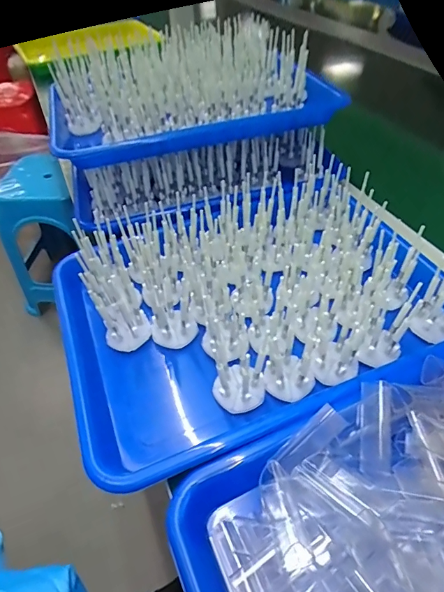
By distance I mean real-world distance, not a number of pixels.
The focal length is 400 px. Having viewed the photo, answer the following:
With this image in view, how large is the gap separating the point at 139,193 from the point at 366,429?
0.35 meters

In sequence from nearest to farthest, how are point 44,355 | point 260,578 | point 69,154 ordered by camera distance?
point 260,578, point 69,154, point 44,355

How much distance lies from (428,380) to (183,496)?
7.06 inches

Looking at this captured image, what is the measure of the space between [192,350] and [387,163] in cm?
122.7

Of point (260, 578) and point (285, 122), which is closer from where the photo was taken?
point (260, 578)

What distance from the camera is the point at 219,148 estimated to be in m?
0.46

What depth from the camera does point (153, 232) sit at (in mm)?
376

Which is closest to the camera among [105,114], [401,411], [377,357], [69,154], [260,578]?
[260,578]

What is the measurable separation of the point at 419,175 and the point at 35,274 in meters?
1.51

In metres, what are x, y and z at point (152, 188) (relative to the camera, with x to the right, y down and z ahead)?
(-0.083, -0.128, 0.474)

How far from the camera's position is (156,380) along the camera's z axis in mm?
331

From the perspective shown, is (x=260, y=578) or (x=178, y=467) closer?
(x=260, y=578)

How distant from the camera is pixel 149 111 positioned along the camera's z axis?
0.45 meters

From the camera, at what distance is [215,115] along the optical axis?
1.457 feet

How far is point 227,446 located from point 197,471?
2.4cm

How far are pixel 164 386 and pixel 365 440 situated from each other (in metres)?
0.16

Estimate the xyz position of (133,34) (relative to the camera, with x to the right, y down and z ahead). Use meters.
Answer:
(-0.110, -0.326, 0.497)

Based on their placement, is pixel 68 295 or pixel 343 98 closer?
pixel 68 295

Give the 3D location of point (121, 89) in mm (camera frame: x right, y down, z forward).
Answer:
(-110, -227, 439)

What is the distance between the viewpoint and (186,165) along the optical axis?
463 mm

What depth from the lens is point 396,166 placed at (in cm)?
132.8

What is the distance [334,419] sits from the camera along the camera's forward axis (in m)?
0.25

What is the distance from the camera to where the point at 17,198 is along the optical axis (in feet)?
3.84
